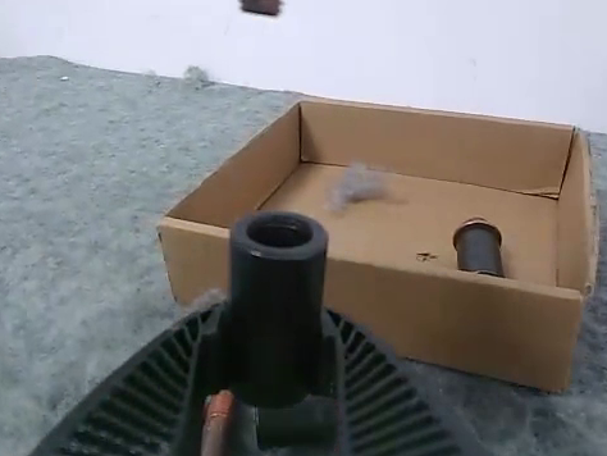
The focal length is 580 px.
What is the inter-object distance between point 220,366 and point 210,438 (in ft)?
0.266

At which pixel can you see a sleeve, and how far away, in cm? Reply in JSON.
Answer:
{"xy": [277, 278], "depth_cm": 10.2}

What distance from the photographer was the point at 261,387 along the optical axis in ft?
0.373

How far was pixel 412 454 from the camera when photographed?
83mm

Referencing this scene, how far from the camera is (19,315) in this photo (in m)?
0.244

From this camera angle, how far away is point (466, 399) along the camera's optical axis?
0.196m

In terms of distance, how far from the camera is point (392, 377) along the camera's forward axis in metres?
0.096

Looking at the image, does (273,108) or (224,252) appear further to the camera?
(273,108)

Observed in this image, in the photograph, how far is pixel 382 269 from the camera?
7.57 inches

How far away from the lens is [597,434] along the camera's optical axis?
182 millimetres

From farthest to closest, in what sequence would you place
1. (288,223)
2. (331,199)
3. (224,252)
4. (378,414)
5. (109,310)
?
1. (331,199)
2. (109,310)
3. (224,252)
4. (288,223)
5. (378,414)

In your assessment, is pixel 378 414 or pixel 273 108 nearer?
pixel 378 414

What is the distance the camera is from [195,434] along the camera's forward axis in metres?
0.097

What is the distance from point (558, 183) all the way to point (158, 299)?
211 mm

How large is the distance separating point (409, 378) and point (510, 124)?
9.36 inches

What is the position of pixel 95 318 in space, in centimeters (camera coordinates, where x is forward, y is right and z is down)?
(24.2, -8.6, 3.7)

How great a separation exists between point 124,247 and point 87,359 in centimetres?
7.6

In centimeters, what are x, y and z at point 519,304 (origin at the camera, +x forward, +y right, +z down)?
(18.2, 6.7, 2.4)
